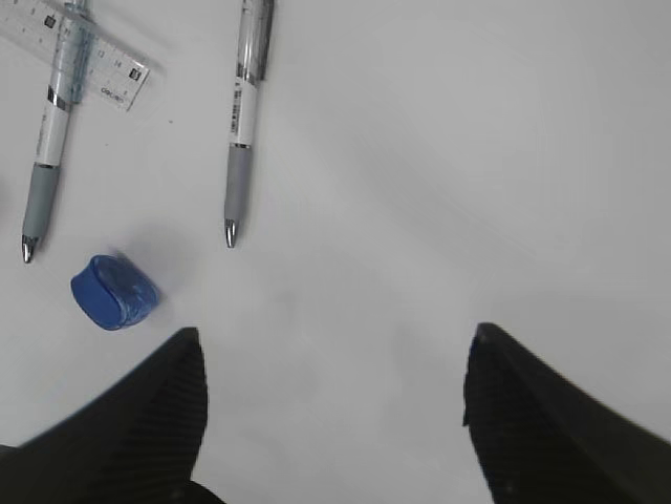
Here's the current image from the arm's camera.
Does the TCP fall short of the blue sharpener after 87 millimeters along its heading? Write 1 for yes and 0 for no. 1
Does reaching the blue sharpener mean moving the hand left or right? left
